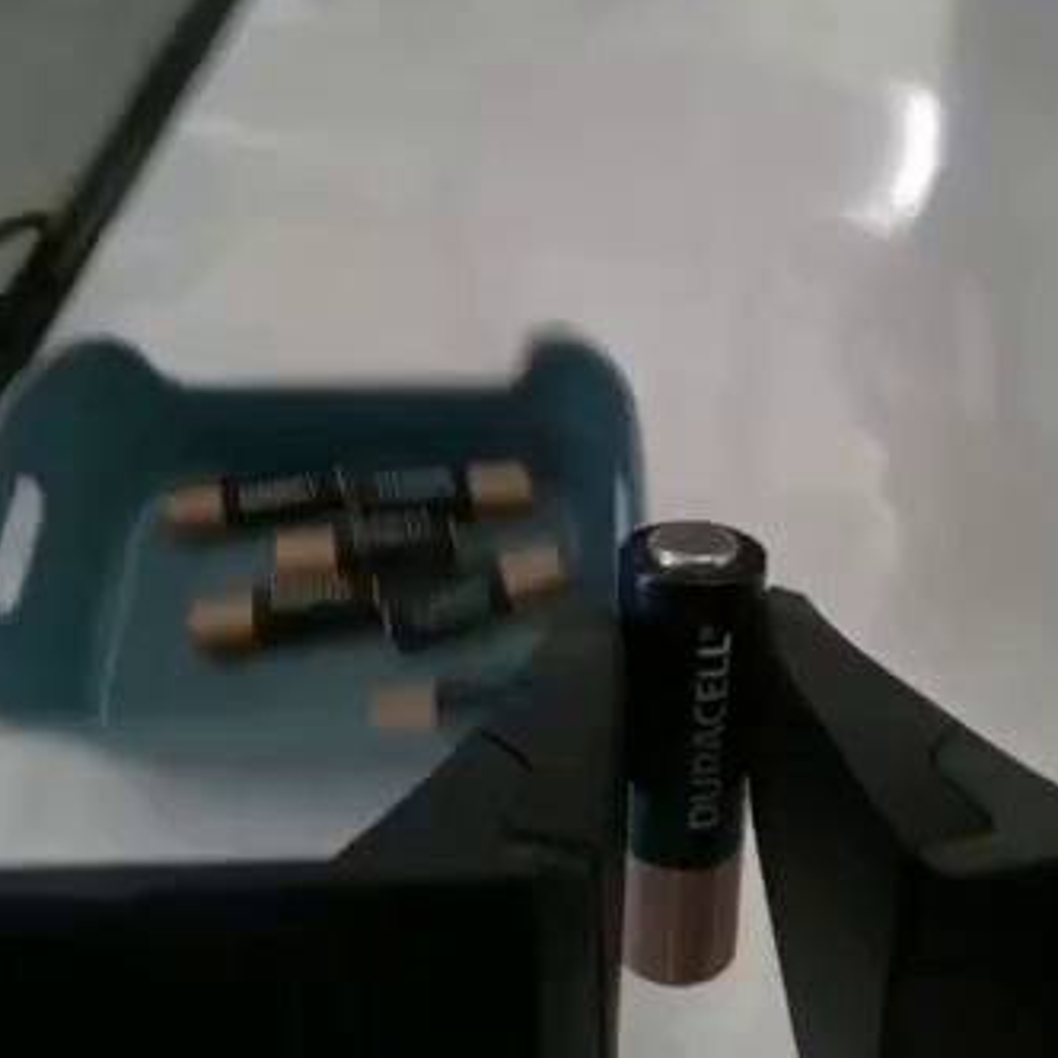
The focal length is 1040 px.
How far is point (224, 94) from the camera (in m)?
0.39
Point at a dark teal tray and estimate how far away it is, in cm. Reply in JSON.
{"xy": [78, 661], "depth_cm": 26.4}
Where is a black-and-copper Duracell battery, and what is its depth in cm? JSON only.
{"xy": [693, 565], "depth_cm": 9.2}
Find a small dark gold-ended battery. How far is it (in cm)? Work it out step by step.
Pixel: (310, 607)
Edge pixels: (189, 627), (371, 595)
Span in the image = sqrt((371 - 189)^2 + (627 - 595)^2) = 185 px
Real span: about 4.8 cm
Distance = focal length * real span / span in the image = 1040 * 4.8 / 185 = 27.0 cm
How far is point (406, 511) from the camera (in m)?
0.29
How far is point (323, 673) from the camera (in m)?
0.27
